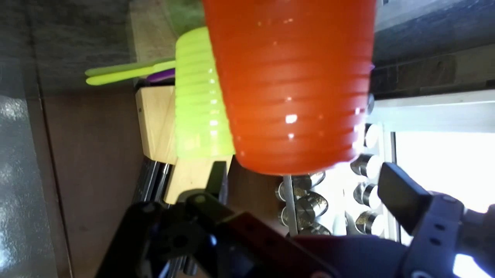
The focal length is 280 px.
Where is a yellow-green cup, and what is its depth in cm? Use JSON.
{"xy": [203, 136], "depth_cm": 18.5}
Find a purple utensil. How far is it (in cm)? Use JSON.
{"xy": [165, 74], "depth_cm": 33.1}
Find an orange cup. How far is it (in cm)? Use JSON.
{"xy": [292, 44], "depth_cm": 9.8}
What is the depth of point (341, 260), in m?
0.085
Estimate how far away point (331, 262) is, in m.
0.084
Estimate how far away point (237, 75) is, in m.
0.111
